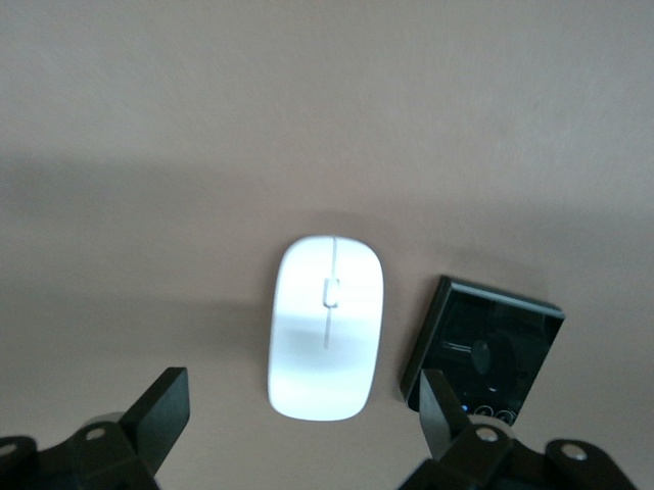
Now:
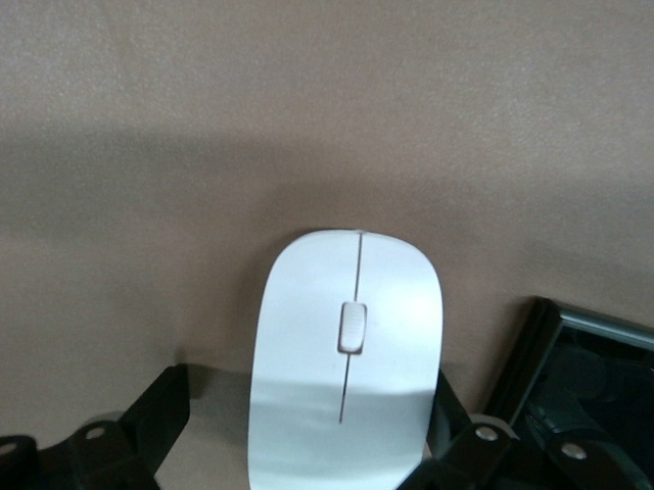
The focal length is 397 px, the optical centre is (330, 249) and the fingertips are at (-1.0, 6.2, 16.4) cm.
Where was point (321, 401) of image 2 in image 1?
[314, 335]
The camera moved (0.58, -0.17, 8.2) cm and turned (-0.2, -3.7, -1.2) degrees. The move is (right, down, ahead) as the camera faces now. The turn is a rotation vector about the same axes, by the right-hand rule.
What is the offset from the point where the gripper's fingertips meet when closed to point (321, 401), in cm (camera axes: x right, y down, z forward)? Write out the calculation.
Match in image 1: (314, 335)
Lens distortion: small
With the camera's turn undone = (314, 335) rotated by (0.2, 3.7, 1.2) degrees = (338, 333)
Disparity in y = 333 - 401 = -68 px
Pixels from centre = 333 - 249 = 84 px
Depth = (focal length × move down - pixels from centre × move ahead) / disparity = (397 × (-0.17) - 84 × 8.2) / (-68) = (-67.49 - 688.8) / (-68) = -756.29 / (-68) = 11.1 cm
Right of the camera = (x - centre x) × depth / focal length = (321 - 330) × 11.1 / 397 = -0.3 cm
Down from the camera = (y - centre y) × depth / focal length = (401 - 249) × 11.1 / 397 = 4.2 cm
Offset = (right, down, depth) - fingertips = (-0.3, 4.2, 11.1) - (-1.0, 6.2, 16.4) = (0.7, -2.0, -5.3) cm
Would closing now pinch that exact spot? no
